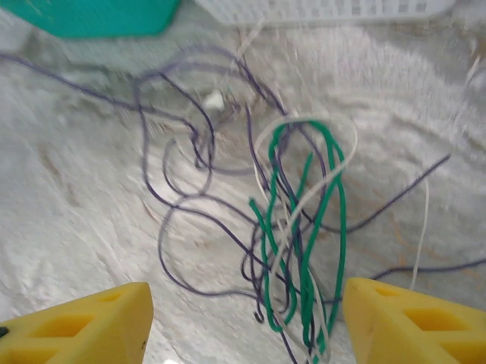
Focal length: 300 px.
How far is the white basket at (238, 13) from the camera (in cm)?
23.5
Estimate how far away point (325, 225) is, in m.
0.19
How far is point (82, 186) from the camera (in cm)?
29.0
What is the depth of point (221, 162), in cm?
23.9
